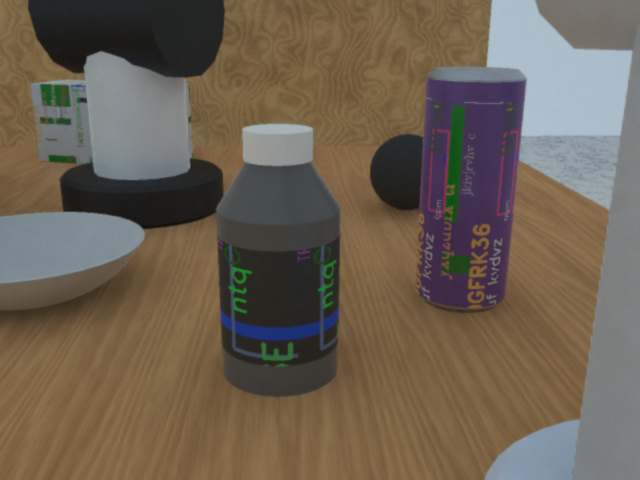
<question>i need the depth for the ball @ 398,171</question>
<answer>Roughly 55.9 centimetres.</answer>
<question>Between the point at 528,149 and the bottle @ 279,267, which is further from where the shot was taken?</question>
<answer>The point at 528,149 is deeper.</answer>
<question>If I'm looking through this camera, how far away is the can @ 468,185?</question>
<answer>Maybe 35.5 centimetres.</answer>
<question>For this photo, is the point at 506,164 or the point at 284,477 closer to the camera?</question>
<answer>The point at 284,477 is nearer the lens.</answer>
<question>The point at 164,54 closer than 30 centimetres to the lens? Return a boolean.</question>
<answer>False</answer>
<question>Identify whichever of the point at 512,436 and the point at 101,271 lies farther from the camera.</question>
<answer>My answer is the point at 101,271.</answer>
